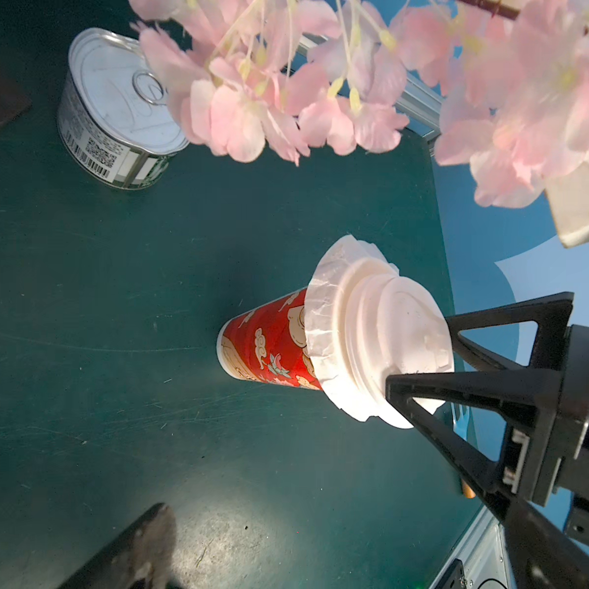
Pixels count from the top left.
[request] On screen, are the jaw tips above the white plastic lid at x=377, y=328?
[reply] no
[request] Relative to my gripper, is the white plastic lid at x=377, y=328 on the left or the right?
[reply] right
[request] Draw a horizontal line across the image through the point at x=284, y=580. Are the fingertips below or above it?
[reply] above
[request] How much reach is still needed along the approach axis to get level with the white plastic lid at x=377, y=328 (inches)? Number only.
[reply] 3.7
